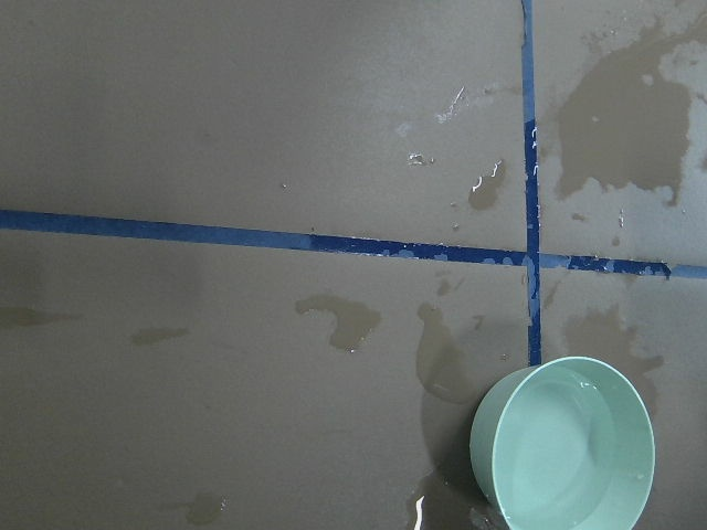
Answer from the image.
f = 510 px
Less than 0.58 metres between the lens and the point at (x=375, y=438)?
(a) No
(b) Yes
(b) Yes
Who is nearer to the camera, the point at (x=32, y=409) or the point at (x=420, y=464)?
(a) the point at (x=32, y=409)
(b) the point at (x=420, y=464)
(a) the point at (x=32, y=409)
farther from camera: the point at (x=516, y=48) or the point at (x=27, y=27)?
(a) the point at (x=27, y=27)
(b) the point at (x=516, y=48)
(b) the point at (x=516, y=48)
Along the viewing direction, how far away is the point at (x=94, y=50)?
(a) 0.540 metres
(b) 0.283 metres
(b) 0.283 metres
